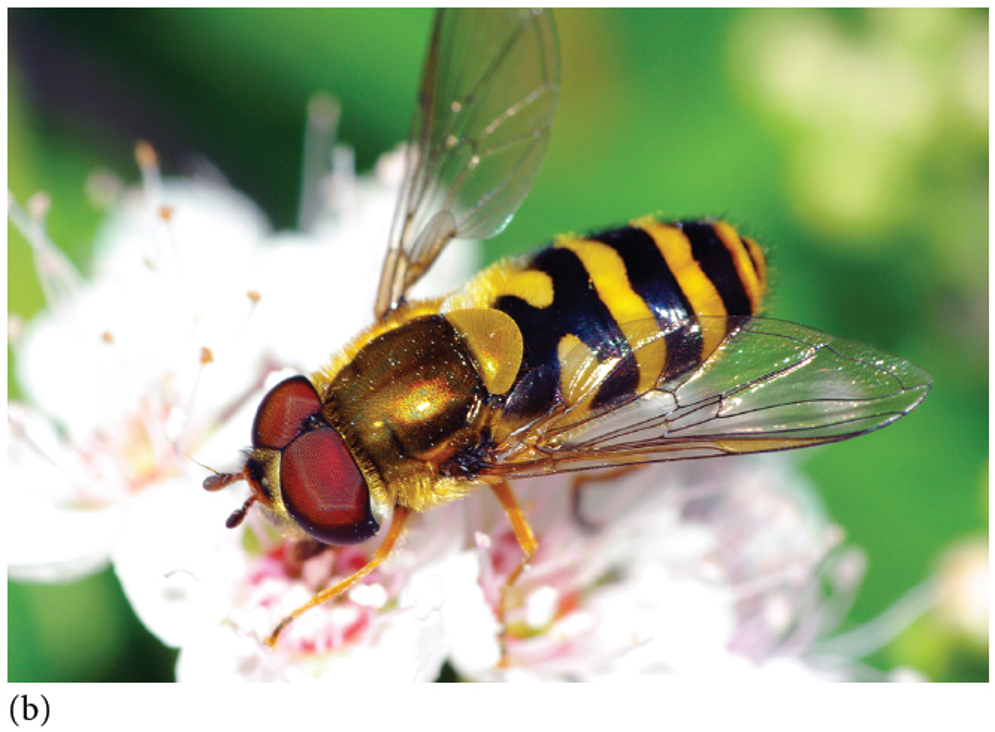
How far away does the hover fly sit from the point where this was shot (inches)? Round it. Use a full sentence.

Looking through the camera, the hover fly is about 1 in away.

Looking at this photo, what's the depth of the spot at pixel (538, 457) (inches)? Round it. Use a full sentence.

The depth at the spot at pixel (538, 457) is 1 in.

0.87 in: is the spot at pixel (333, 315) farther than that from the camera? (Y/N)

Y

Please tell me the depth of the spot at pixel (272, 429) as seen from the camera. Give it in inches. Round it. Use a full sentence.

Relative to the camera, the spot at pixel (272, 429) sits at a depth of 1 in.

